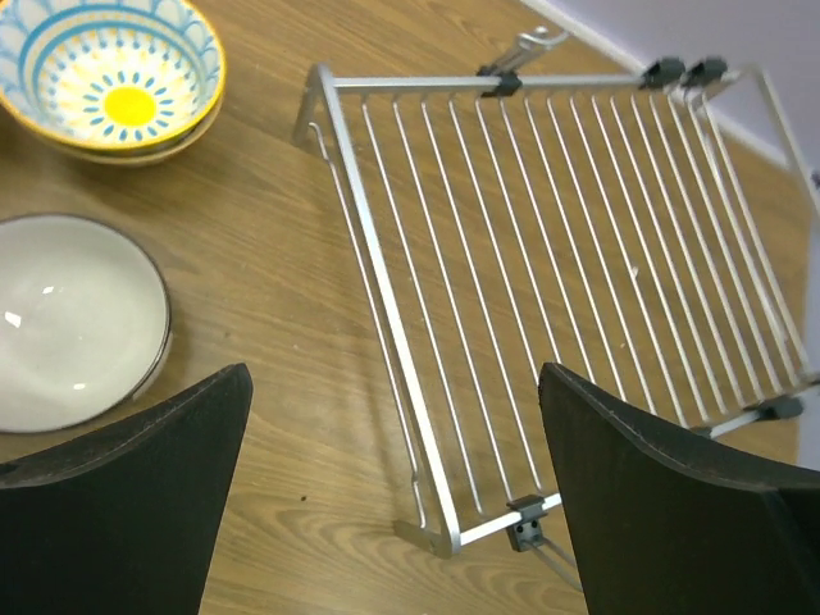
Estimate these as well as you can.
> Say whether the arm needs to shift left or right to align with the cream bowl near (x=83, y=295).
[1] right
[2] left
2
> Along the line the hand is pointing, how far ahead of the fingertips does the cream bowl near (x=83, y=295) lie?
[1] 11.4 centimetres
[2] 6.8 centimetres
1
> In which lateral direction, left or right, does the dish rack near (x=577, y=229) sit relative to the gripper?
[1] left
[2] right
2
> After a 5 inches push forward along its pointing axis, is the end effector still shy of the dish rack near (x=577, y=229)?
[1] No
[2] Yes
2
